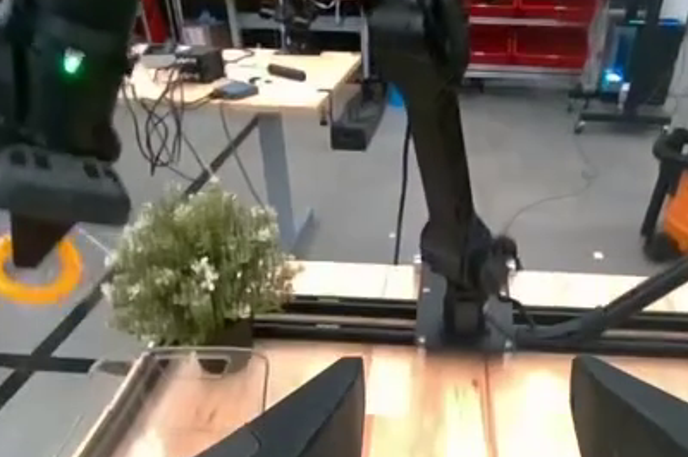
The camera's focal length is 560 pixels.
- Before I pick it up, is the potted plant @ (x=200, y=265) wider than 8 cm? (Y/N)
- Y
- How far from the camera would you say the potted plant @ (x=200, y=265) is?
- Around 543 mm.
